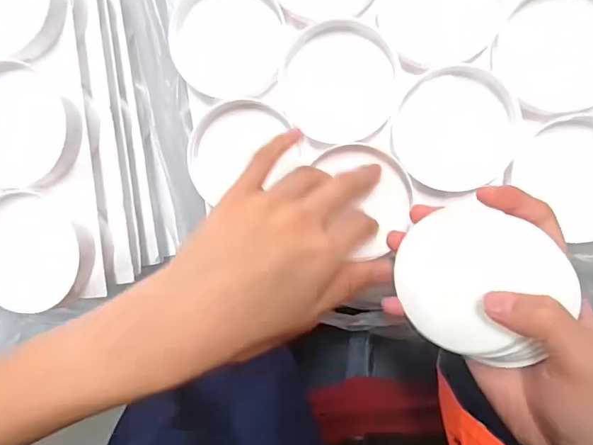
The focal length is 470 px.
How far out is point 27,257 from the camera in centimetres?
30.8

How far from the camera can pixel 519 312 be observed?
0.684 ft

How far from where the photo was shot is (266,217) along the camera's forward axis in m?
0.241

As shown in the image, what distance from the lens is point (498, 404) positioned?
258 millimetres

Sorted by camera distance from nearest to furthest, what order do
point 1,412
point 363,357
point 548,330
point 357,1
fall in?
point 548,330 → point 1,412 → point 357,1 → point 363,357

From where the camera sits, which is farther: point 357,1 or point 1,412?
point 357,1

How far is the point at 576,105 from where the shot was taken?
0.284 metres

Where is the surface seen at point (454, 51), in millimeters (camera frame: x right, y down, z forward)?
(105, -113, 307)

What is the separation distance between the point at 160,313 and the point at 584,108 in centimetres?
27.4

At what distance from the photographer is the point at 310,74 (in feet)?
1.031

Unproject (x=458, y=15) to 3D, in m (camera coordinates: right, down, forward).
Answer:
(0.107, -0.137, 0.306)

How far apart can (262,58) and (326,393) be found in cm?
26.1

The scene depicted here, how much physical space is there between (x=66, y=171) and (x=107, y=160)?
30 millimetres

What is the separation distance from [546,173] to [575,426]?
15.2cm

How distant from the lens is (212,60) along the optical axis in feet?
1.049

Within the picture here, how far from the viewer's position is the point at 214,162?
13.37 inches

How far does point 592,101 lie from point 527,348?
0.162 meters

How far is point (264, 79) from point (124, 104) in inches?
4.24

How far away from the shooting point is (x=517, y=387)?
0.821ft

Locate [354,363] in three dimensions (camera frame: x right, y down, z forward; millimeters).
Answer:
(49, 120, 394)

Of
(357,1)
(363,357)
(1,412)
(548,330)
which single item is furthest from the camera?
(363,357)

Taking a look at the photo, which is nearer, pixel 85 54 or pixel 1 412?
pixel 1 412
